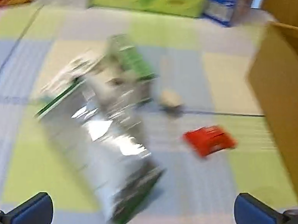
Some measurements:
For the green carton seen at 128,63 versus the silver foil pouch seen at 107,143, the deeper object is the green carton.
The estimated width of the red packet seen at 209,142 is 3.9 centimetres.
